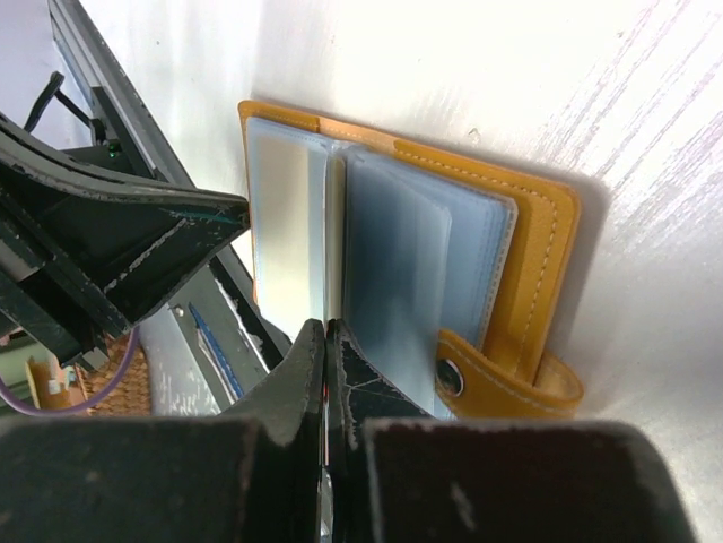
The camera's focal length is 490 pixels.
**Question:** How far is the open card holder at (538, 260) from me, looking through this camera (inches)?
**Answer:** 4.6

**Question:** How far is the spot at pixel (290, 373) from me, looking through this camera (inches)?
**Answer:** 3.8

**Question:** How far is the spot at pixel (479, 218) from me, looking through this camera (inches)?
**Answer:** 4.8

